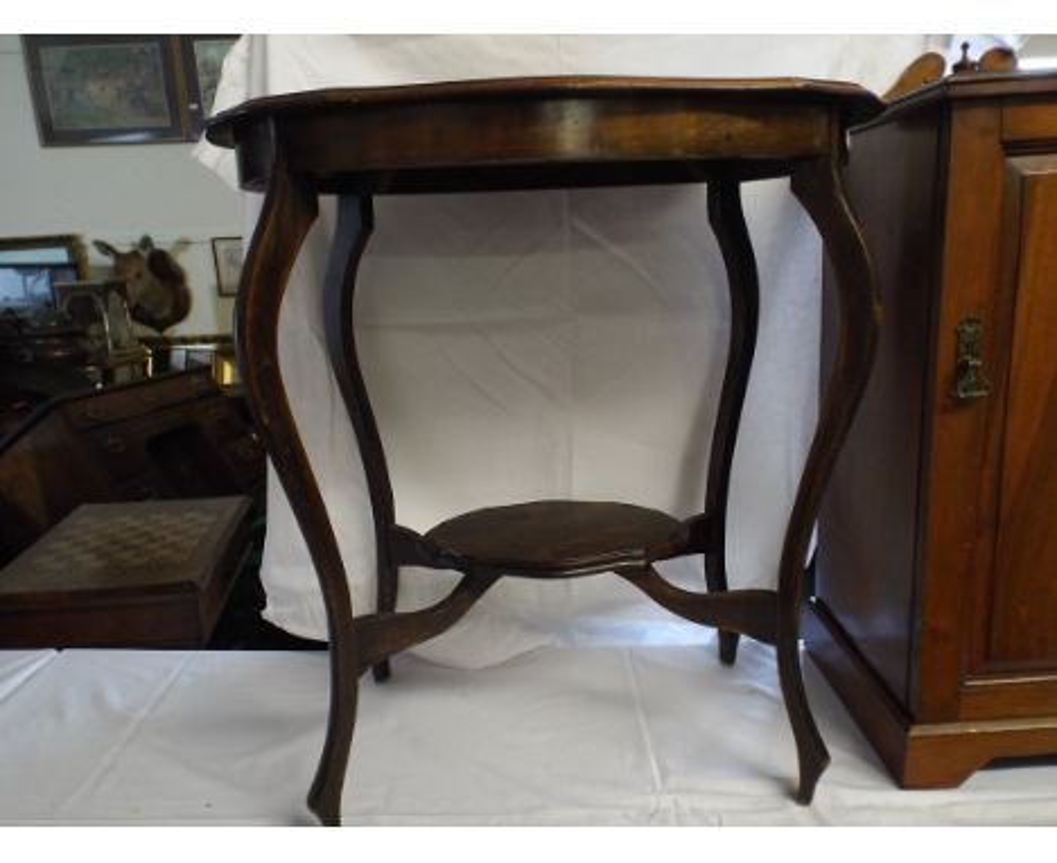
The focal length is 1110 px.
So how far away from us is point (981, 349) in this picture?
About 115.2 centimetres.
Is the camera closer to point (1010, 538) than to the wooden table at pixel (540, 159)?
No.
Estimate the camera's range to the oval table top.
About 100.5 centimetres.
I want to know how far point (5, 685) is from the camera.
About 149.1 centimetres.
